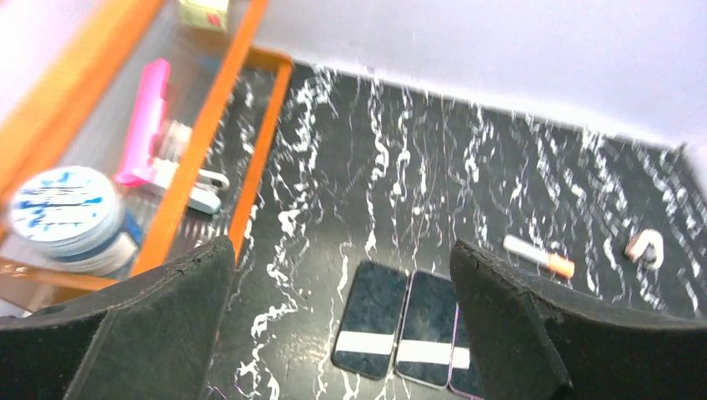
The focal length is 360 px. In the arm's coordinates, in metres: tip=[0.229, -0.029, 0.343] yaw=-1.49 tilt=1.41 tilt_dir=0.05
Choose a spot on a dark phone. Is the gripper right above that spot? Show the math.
Dark phone: pixel (464, 382)
Spot straight below the gripper: (285, 355)
Error right in the picture ≈ 0.227 m
Error up in the picture ≈ -0.025 m
Picture right, in the arm's axes = (cos(yaw), sin(yaw)) = (cos(-1.49), sin(-1.49)) = (0.081, -0.997)
Picture up, in the arm's axes = (-sin(yaw), cos(yaw)) = (0.997, 0.081)
Move = error right × picture right + error up × picture up = 0.227 × (0.081, -0.997) + (-0.025) × (0.997, 0.081) = (-0.007, -0.228) m
Goal = tip + move = (0.229, -0.029) + (-0.007, -0.228) = (0.222, -0.257) m
Length of the move = √((-0.007)² + (-0.228)²) = 0.228 m
Lined up (within 0.02 m)? 0.228 ≥ 0.02, so no
